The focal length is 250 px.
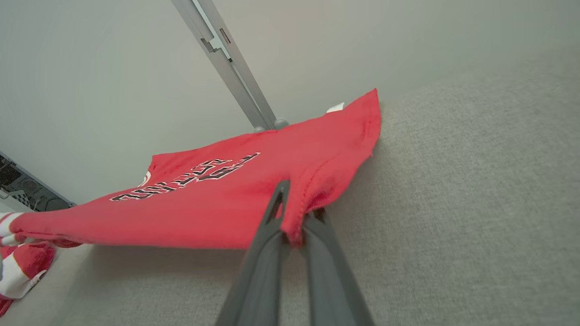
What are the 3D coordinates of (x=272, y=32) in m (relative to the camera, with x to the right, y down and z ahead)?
(-0.040, -0.294, 0.557)

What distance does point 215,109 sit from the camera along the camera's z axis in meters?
0.705

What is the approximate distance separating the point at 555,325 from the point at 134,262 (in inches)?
14.20

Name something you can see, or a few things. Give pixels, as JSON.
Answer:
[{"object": "jersey", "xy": [226, 198]}]

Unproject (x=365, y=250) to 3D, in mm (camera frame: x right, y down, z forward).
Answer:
(56, 64, 181)

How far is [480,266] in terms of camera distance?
14.5cm

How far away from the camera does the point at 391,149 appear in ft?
0.815

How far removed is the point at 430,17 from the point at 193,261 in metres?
0.617

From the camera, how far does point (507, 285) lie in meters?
0.133

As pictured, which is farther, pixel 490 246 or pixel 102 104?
pixel 102 104

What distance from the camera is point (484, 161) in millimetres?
196

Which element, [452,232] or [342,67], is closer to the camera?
[452,232]

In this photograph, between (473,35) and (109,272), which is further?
(473,35)

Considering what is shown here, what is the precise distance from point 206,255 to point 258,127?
0.520 metres

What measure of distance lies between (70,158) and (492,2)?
1.326 m

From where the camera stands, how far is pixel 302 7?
520 mm

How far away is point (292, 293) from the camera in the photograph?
0.583ft

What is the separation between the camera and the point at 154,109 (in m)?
0.723
